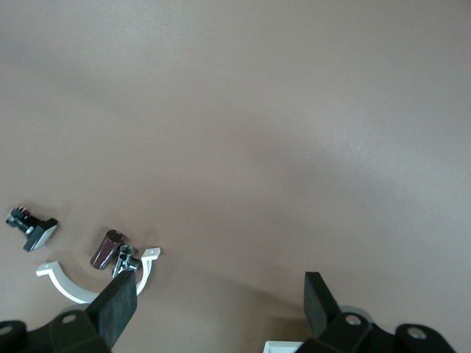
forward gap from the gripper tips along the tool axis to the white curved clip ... 12.0 inches
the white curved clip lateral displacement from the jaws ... Left 10.5 inches
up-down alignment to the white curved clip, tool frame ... Down 6.3 inches
